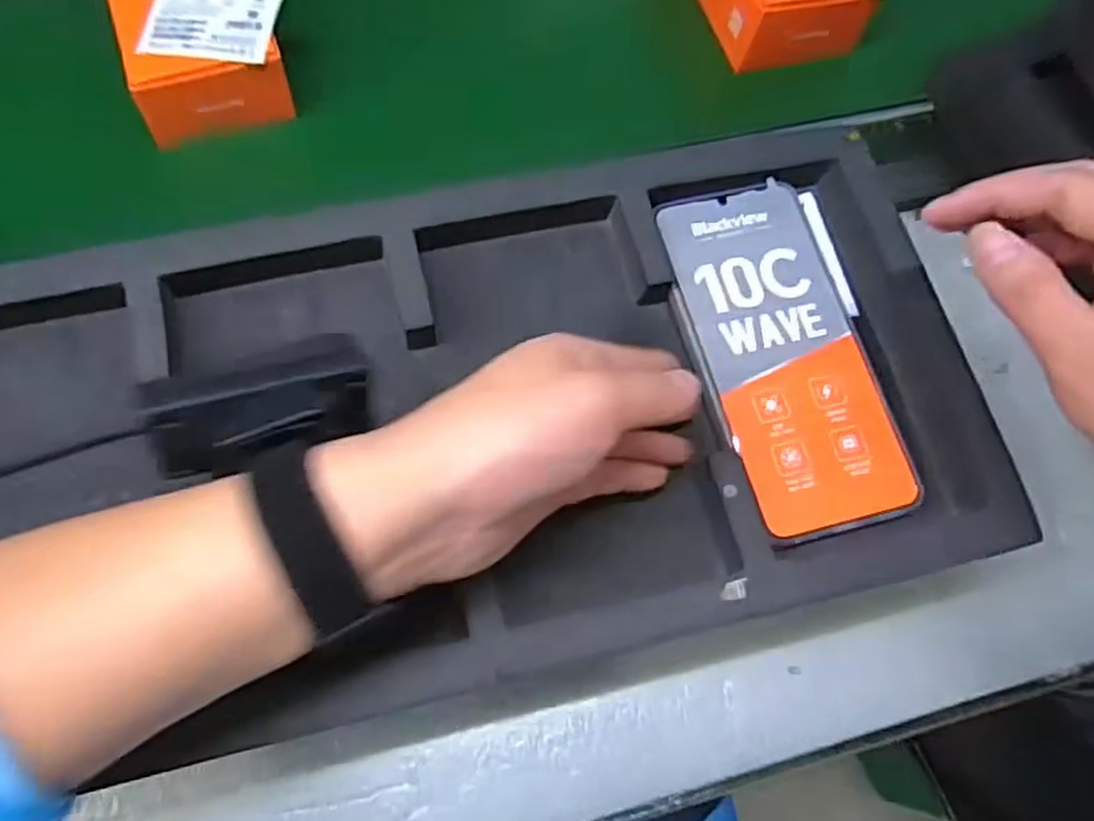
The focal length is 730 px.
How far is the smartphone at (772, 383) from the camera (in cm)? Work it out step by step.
Edges: (726, 193), (847, 530)
True span across the line of sight ≈ 16.9 cm
Span in pixels = sqrt((847 - 726)^2 + (530 - 193)^2) = 358 px
Distance = focal length * true span / span in pixels = 730 * 16.9 / 358 = 34.5 cm
